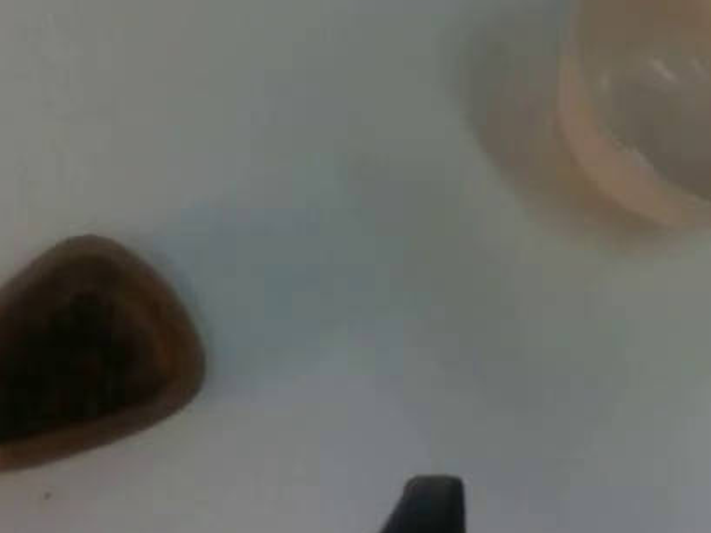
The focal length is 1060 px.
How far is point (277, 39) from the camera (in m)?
0.484
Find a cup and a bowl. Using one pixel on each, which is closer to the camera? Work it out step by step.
Cup: at (65, 351), depth ≈ 38.6 cm
Bowl: at (706, 80), depth ≈ 54.6 cm
Depths: 38.6 < 54.6
Closer to the camera: cup
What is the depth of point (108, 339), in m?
0.392
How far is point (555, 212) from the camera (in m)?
0.495
